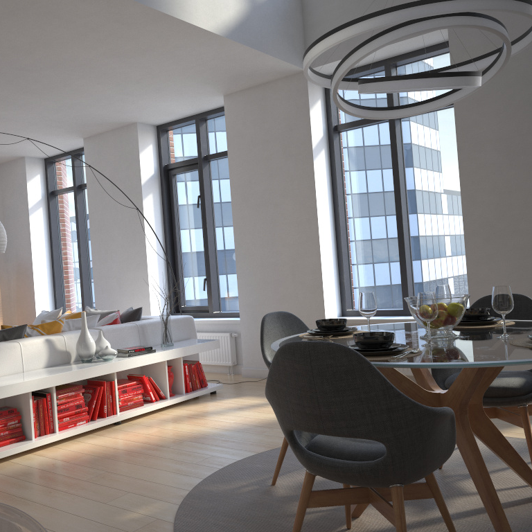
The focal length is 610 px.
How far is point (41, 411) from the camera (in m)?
4.407
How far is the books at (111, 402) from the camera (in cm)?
485.7
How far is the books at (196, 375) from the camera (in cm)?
565.5
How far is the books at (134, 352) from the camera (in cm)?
516.2
